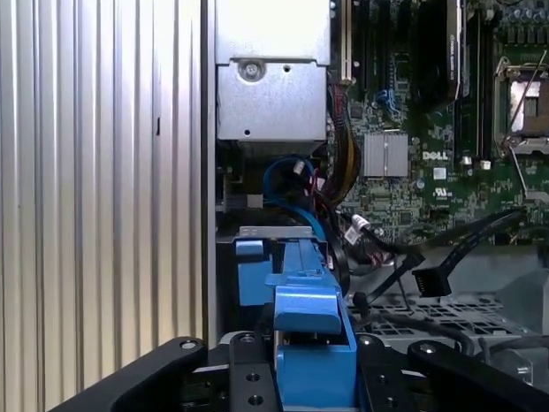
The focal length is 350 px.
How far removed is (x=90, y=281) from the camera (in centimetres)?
35.6

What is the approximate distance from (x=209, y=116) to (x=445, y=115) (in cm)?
26.4

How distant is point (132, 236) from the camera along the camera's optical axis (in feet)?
1.178

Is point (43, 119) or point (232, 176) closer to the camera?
point (232, 176)

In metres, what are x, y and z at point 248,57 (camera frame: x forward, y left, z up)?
(0.197, 0.015, 0.084)

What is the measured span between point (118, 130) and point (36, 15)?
14.0 centimetres

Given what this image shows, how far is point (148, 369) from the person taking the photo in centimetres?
9.4

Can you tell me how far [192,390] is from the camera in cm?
10.2

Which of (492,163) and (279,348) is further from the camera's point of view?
(492,163)

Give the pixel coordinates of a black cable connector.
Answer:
[428,279]

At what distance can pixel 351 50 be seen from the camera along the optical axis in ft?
1.110

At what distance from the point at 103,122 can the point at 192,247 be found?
0.517 ft

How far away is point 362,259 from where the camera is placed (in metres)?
0.351

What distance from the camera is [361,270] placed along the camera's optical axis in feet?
1.141

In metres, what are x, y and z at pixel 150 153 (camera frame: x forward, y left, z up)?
(0.360, 0.128, 0.054)

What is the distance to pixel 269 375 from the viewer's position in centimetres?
9.0

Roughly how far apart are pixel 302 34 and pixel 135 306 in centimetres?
30.4

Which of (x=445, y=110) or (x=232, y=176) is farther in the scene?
(x=445, y=110)
